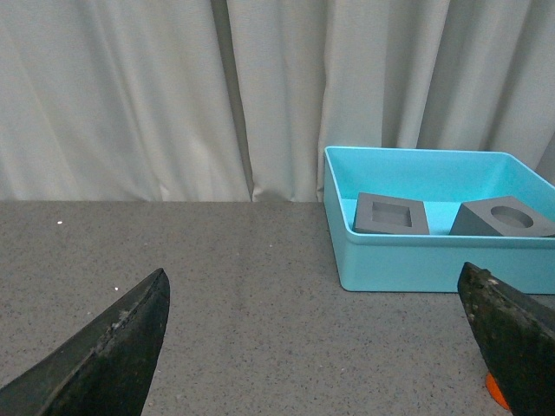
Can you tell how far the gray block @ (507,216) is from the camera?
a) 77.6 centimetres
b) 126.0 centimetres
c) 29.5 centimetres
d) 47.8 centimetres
d

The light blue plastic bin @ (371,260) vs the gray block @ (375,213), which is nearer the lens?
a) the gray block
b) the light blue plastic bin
b

